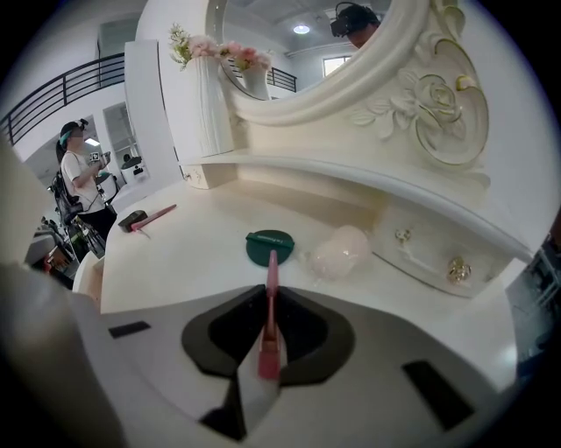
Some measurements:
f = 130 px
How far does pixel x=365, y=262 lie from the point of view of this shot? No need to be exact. Pixel x=365, y=262 lies at roughly 125 mm from the camera.
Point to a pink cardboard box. I can't tell, because I don't see any pink cardboard box.
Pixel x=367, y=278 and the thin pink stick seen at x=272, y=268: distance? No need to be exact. The Euclidean distance from pixel x=367, y=278 to the thin pink stick seen at x=272, y=268 measures 97 mm.
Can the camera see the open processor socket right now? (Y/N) N
